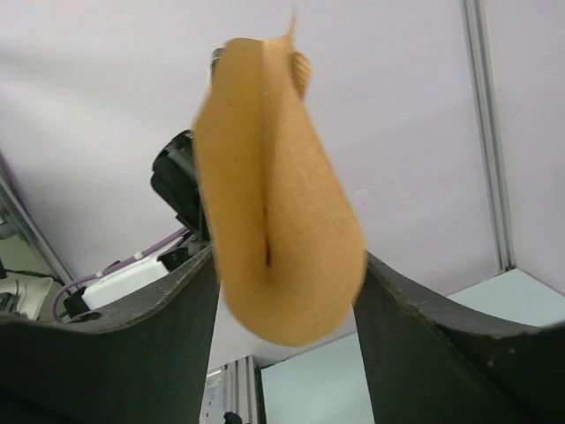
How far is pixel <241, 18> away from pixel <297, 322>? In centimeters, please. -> Approximately 69 centimeters
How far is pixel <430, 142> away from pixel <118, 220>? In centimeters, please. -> Approximately 72 centimeters
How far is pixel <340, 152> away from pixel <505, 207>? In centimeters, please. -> Approximately 45 centimeters
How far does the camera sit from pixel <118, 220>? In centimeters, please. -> Approximately 74 centimeters
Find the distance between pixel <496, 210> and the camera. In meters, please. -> Approximately 0.86 meters
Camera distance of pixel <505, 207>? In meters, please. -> Approximately 0.85 meters
